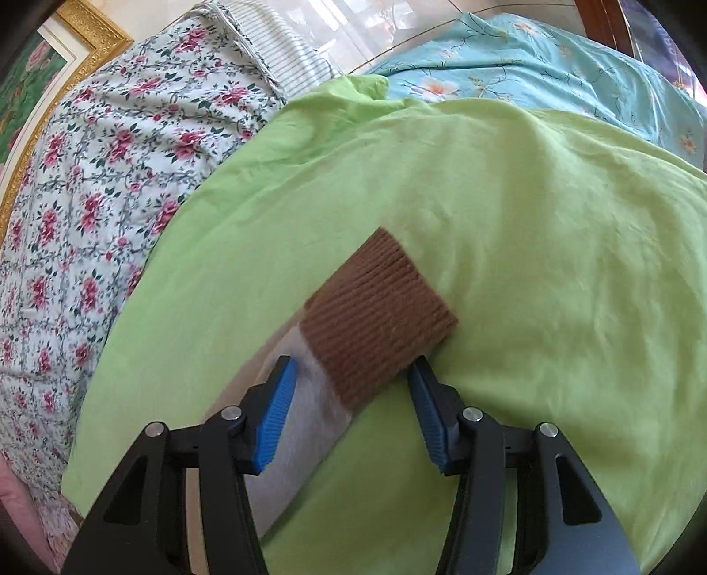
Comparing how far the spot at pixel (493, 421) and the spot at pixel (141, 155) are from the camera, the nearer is the spot at pixel (493, 421).
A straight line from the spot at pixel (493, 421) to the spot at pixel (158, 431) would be 105 mm long.
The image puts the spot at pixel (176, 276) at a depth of 323 mm.
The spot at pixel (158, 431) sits 62 mm from the camera.
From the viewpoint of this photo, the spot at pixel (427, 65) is 453 mm away.
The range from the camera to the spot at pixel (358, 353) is 118 mm.
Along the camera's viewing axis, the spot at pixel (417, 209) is 162 mm out.
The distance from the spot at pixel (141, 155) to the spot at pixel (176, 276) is 194 mm.
